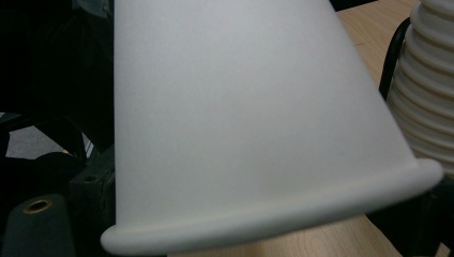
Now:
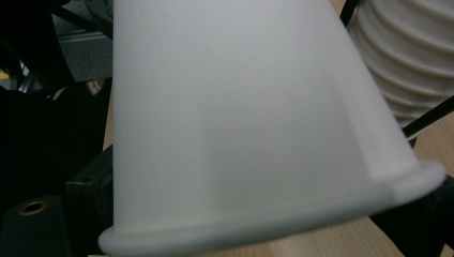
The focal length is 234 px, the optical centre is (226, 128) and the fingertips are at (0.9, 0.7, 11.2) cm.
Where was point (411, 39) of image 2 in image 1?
out of view
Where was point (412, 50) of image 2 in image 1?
out of view
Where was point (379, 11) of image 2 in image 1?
[424, 59]
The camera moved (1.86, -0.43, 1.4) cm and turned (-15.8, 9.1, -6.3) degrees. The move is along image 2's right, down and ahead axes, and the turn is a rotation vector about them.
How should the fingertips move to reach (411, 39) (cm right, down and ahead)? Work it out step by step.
Same point in image 1: out of view, so can't triangulate
Depth ~ 10.9 cm
Right of the camera = (x - centre x) * depth / focal length = (411 - 226) * 10.9 / 234 = 8.6 cm
Down from the camera = (y - centre y) * depth / focal length = (39 - 128) * 10.9 / 234 = -4.1 cm
Offset = (right, down, depth) - fingertips = (8.6, -4.1, 10.9) - (0.9, 0.7, 11.2) = (7.7, -4.8, -0.3) cm
Between the fingers? no
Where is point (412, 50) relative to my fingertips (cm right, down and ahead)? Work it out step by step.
Same point in image 1: out of view, so can't triangulate
Depth ~ 11.2 cm
Right of the camera = (x - centre x) * depth / focal length = (412 - 226) * 11.2 / 234 = 8.9 cm
Down from the camera = (y - centre y) * depth / focal length = (50 - 128) * 11.2 / 234 = -3.7 cm
Offset = (right, down, depth) - fingertips = (8.9, -3.7, 11.2) - (0.9, 0.7, 11.2) = (8.0, -4.4, 0.0) cm
Between the fingers? no
